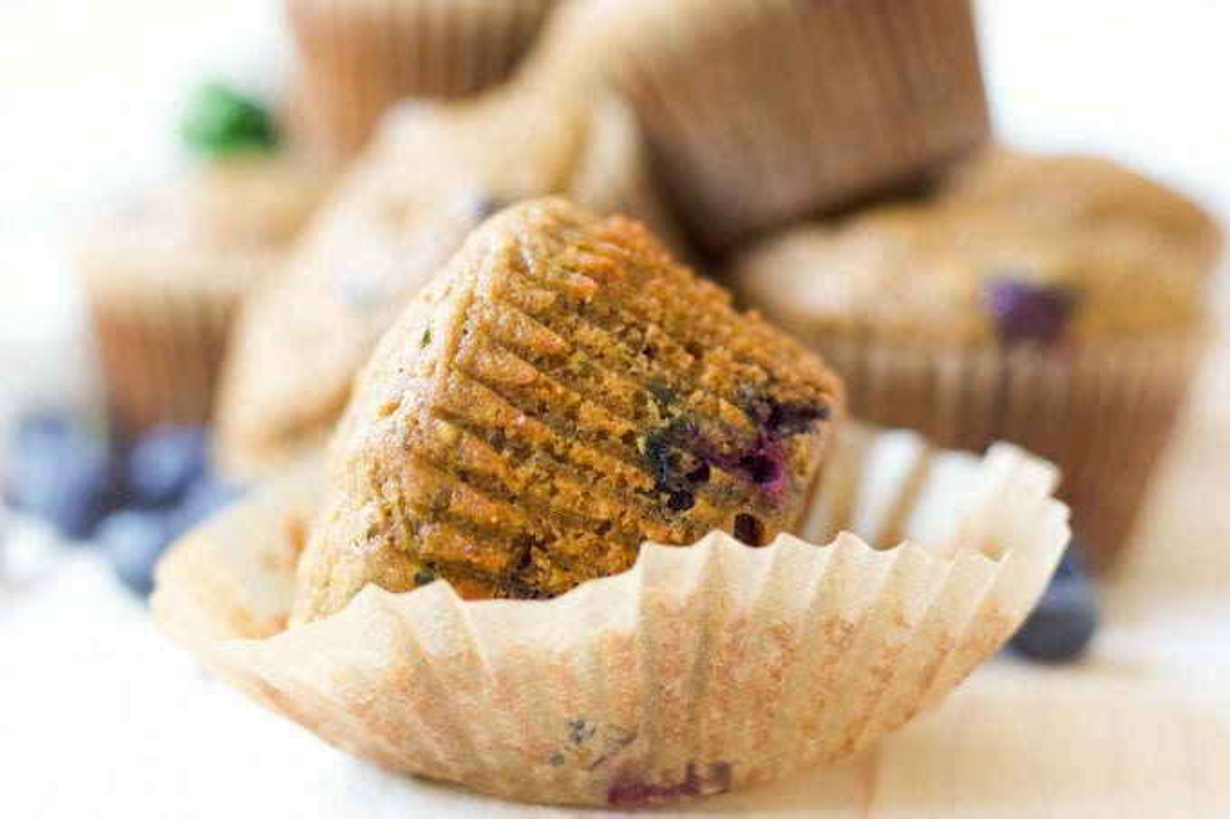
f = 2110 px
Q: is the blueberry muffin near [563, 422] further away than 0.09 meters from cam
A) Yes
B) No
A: A) Yes
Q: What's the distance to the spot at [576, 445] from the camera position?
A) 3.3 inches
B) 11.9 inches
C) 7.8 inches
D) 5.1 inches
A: C) 7.8 inches
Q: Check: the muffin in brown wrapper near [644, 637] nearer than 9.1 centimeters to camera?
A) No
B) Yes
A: A) No
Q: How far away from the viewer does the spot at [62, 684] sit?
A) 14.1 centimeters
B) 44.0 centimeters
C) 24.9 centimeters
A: C) 24.9 centimeters
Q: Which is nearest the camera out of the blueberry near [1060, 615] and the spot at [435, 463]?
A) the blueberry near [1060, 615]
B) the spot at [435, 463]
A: B) the spot at [435, 463]
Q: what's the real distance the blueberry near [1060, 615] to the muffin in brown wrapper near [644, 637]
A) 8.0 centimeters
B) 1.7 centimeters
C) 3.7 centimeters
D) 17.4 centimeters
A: A) 8.0 centimeters
